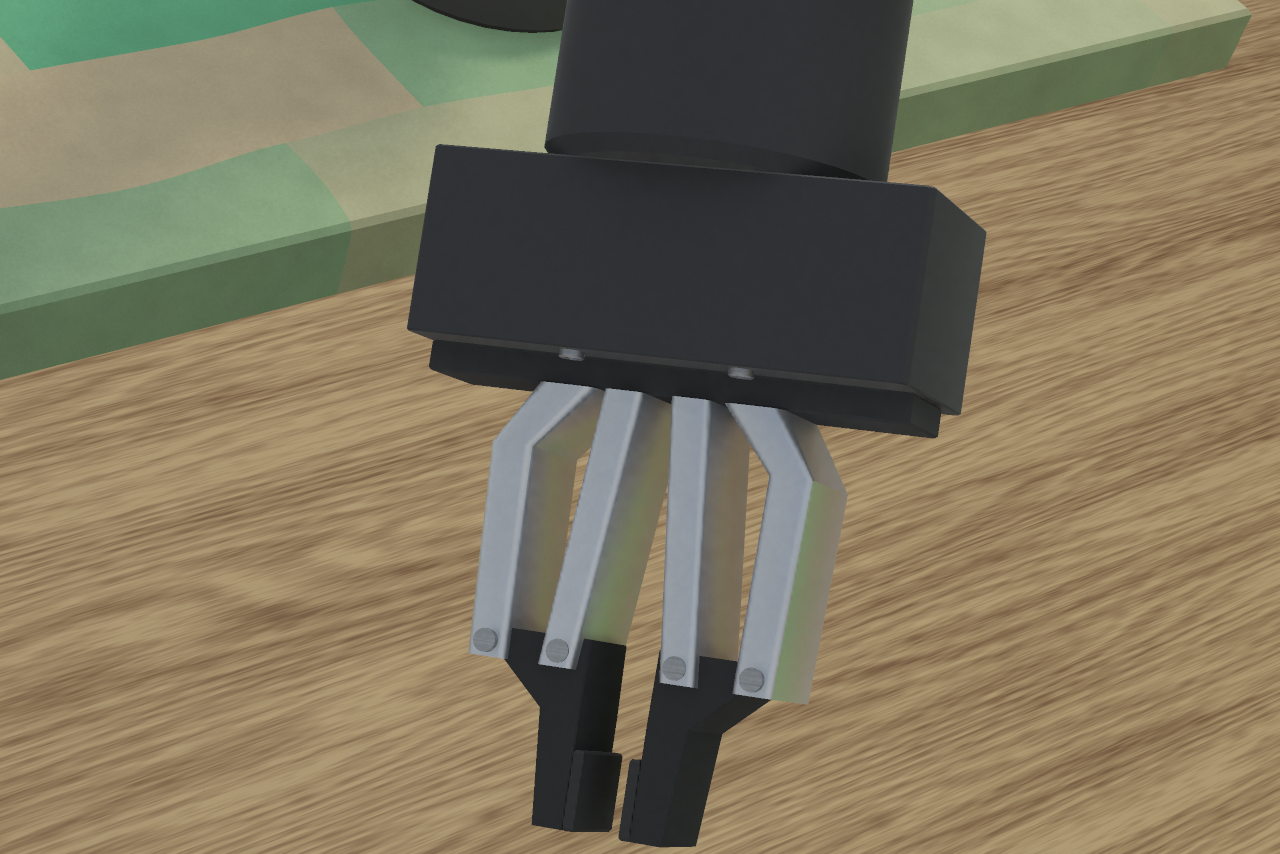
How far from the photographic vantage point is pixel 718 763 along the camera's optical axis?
1.996 m

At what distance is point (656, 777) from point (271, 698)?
4.674ft

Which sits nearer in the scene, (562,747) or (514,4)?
(562,747)

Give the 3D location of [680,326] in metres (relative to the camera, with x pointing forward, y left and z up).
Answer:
(0.529, -0.007, 0.019)

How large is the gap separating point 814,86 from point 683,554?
9.0 centimetres

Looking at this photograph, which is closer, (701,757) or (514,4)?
(701,757)

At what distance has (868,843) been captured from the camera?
1979 mm

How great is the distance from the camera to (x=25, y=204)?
0.841 metres

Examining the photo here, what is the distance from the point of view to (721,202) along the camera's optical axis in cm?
53.0

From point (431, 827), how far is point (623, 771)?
6.02 inches

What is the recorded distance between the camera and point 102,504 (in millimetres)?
2021

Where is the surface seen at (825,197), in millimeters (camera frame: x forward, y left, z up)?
(523, -34, 42)

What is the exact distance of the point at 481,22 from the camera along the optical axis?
38.17 inches

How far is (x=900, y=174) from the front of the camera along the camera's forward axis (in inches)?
102.49

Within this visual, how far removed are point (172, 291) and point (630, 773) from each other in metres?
0.356

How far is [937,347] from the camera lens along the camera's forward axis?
53.1 cm

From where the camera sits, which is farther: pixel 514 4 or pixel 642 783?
pixel 514 4

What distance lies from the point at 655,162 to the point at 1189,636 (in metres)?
1.763

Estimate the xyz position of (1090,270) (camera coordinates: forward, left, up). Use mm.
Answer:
(2572, -404, 140)

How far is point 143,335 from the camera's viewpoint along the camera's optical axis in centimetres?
85.0

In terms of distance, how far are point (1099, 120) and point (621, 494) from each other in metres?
2.290
